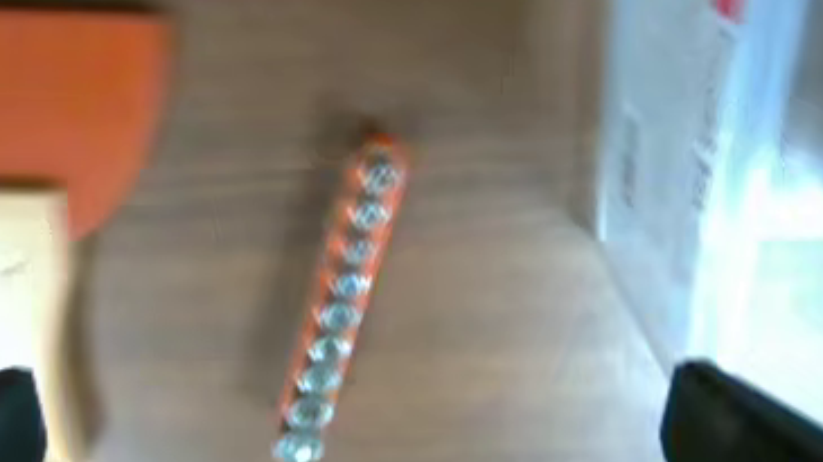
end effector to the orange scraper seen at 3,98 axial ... 13 cm
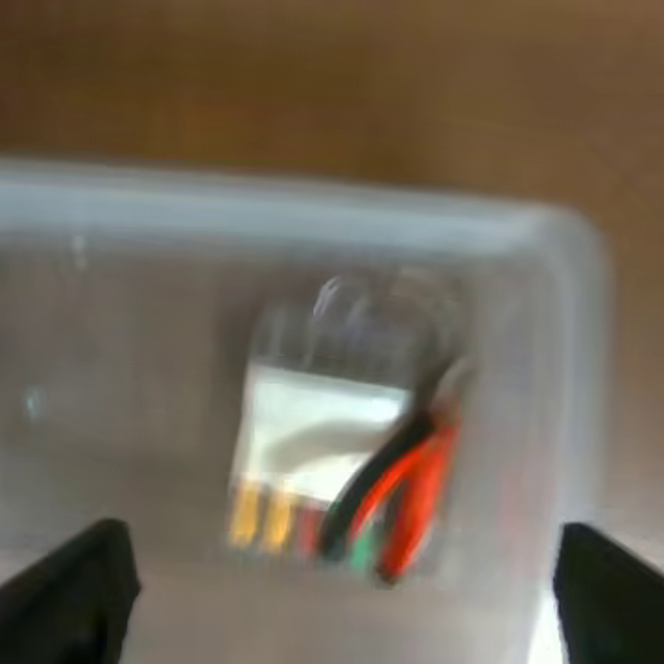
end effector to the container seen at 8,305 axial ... 18 cm
